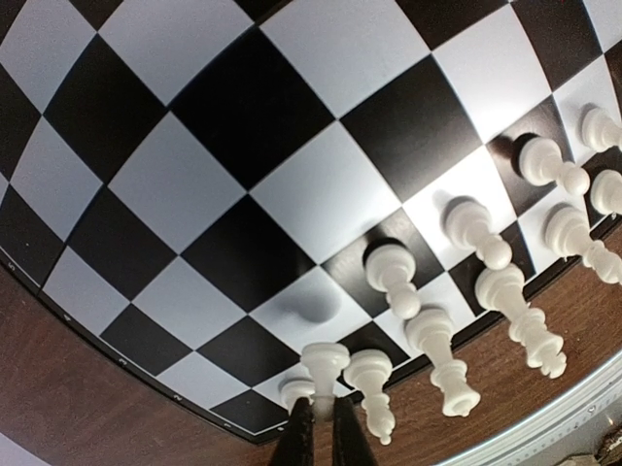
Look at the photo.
### Estimate the camera's range to pixel (197, 316). I need it in inches. Format: JSON
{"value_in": 4.3}

### how far away is pixel (38, 316) from the camera in this shot
I need it in inches. Format: JSON
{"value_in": 5.0}

### Tell me if pixel (200, 404) is beyond 2 in from the camera. Format: JSON
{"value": true}

### How far does the camera sit from pixel (242, 362) in inches? Format: JSON
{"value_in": 4.8}

### What's the length of the vector from pixel (200, 404) to pixel (241, 194) in inches? Format: JSON
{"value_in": 4.3}

